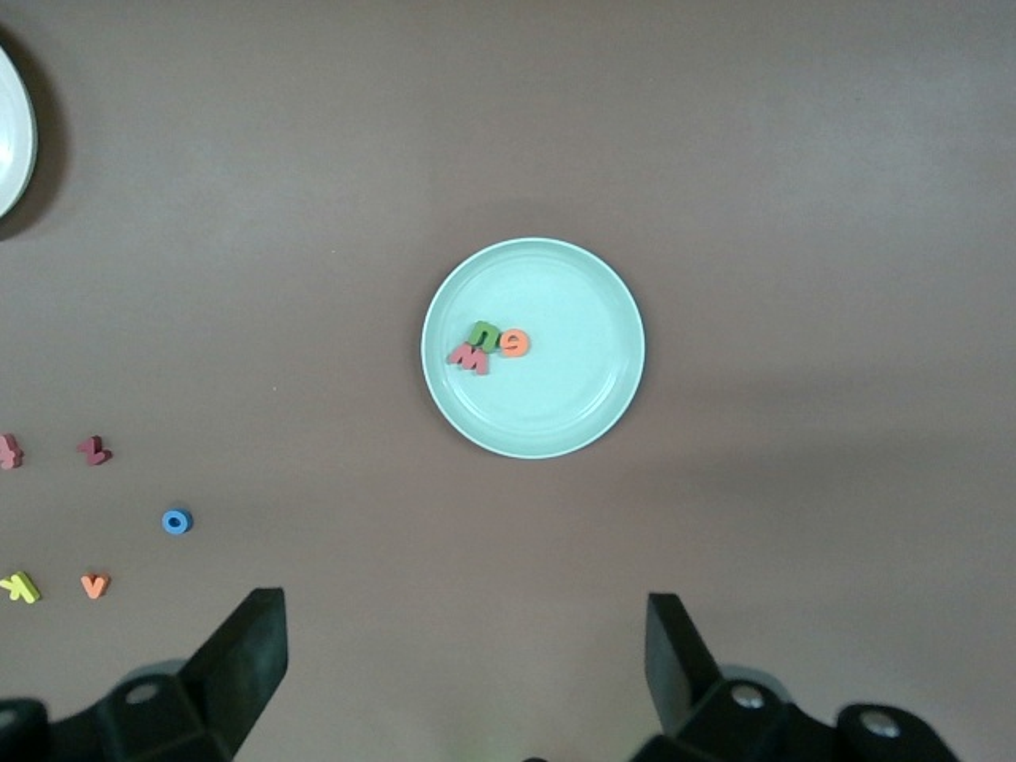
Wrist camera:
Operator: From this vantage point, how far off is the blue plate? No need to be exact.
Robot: 579 millimetres
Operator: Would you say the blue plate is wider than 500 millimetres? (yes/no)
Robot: no
